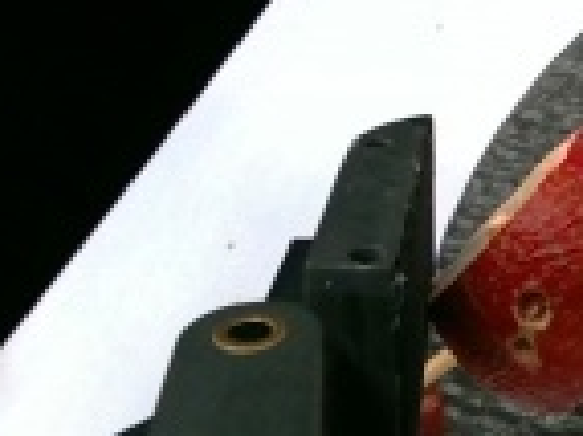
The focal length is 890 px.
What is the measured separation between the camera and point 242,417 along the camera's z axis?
0.213 feet

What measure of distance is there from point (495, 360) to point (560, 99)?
18.2 centimetres

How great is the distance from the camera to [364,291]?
7.6 cm

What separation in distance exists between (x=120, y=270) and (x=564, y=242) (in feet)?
1.412

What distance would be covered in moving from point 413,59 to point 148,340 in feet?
0.576

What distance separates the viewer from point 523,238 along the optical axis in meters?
0.089

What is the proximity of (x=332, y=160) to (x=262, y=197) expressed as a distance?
46 mm

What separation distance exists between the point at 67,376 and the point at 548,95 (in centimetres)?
30.7

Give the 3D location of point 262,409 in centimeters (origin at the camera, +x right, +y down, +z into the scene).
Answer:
(-0.2, 1.3, 6.5)

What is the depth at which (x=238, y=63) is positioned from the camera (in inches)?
21.52

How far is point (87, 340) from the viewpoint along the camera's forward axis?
48.5 cm

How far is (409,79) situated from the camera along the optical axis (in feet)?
1.239

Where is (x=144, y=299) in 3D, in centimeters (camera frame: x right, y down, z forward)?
(-6.8, 3.9, 46.1)

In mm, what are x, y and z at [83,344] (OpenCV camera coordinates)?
(-100, 62, 486)

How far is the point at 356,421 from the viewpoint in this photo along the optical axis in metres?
0.080

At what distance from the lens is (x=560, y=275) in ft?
0.285

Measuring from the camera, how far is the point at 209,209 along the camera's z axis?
1.506ft
